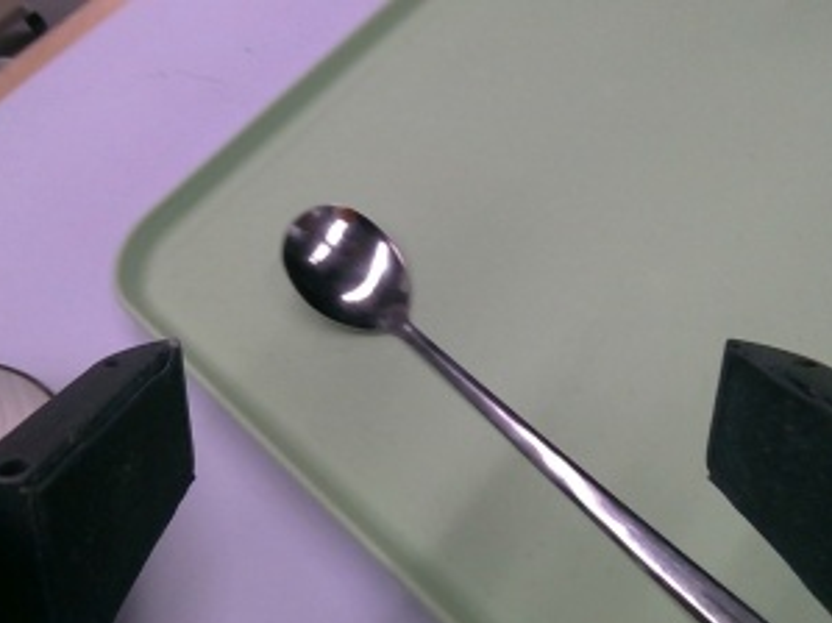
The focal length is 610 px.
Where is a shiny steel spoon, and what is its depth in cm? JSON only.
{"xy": [343, 260], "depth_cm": 20.6}
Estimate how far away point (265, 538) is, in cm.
17.5
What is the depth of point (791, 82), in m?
0.202
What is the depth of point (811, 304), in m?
0.163
